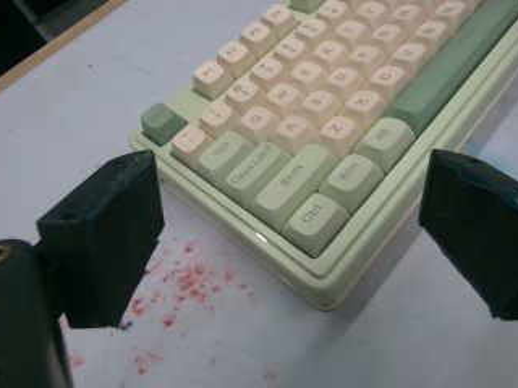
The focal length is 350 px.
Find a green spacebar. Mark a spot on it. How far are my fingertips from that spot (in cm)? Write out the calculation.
Where the fingertips would meet: at (289, 179), depth: about 10.8 cm
Green spacebar: at (420, 102), depth: about 15.2 cm
Forward = object depth - fingertip depth = 15.2 - 10.8 = 4.4 cm
Right of the fingertips: about 5.8 cm
Down from the fingertips: about -3.5 cm
Distance = sqrt(forward^2 + right^2 + down^2) = sqrt(4.4^2 + 5.8^2 + (-3.5)^2) = 8.1 cm
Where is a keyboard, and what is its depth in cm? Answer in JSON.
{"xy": [353, 84], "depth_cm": 16.9}
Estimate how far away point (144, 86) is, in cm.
27.8
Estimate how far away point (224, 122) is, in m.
0.172
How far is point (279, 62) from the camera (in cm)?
18.6
